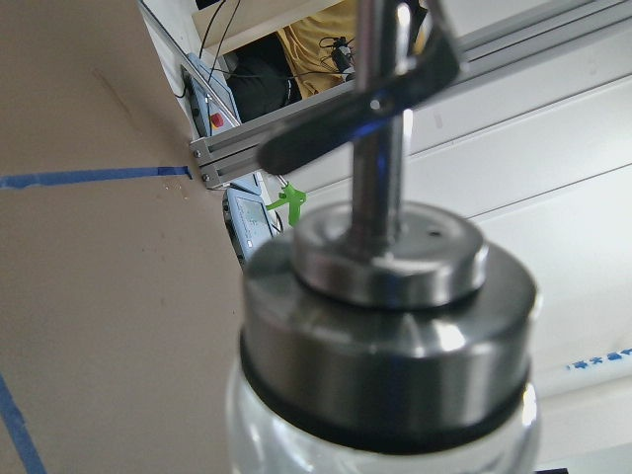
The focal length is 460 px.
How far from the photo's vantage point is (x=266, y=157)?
163 mm

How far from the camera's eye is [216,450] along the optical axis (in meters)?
0.431

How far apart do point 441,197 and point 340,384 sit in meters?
2.416

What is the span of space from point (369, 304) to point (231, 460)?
14.63 inches

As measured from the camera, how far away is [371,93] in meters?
0.143

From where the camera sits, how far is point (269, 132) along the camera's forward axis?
1.862 feet

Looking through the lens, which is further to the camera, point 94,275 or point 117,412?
point 94,275

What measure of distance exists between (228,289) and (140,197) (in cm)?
17.7

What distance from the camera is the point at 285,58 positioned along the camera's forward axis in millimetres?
1582

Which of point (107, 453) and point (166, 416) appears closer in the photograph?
point (107, 453)

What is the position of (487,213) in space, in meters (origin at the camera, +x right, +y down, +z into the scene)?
(0.908, -0.116, 2.438)

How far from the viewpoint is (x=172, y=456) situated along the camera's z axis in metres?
0.366

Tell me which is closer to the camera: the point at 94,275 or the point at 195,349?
the point at 94,275

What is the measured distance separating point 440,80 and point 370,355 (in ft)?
0.299

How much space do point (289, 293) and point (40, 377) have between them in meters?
0.199

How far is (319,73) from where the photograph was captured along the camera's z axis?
167.1cm

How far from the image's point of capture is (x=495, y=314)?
0.542 ft

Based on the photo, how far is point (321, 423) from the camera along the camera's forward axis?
151 millimetres

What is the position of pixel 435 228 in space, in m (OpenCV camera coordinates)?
(0.048, -0.003, 0.183)

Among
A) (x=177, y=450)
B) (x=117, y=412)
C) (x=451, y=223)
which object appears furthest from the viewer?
(x=177, y=450)

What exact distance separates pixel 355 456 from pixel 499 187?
243.8 cm

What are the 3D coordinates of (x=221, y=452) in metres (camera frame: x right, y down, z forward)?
(-0.092, 0.208, 0.438)

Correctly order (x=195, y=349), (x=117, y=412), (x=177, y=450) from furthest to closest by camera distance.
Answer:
(x=195, y=349) > (x=177, y=450) > (x=117, y=412)
